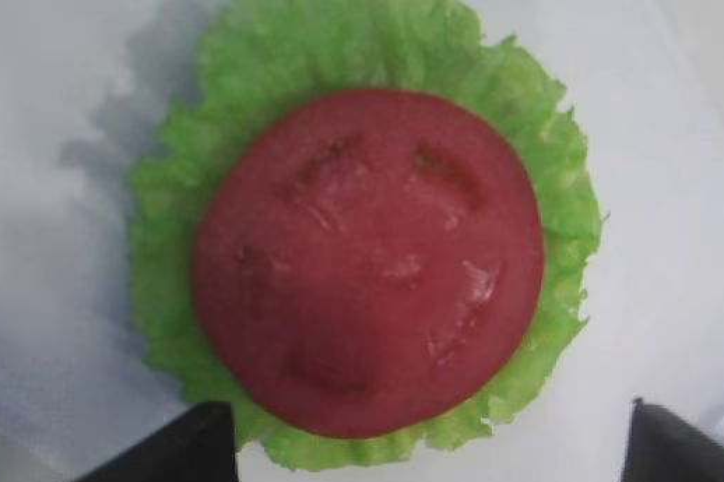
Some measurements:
With respect to the gripper, is the frilly green lettuce leaf @ x=167, y=280 located on the left or on the right? Answer: left
With respect to the gripper, is the red tomato slice @ x=369, y=259 located on the left or on the right? Answer: left
How much more must the gripper move forward for its fingers to be level with the frilly green lettuce leaf @ x=167, y=280? Answer: about 3 cm
vertical offset, wrist-cam image, gripper line to the frilly green lettuce leaf @ x=167, y=280 Answer: up by 2 cm
In the direction the gripper is pointing, how far off is the red tomato slice @ x=369, y=259? Answer: about 4 cm
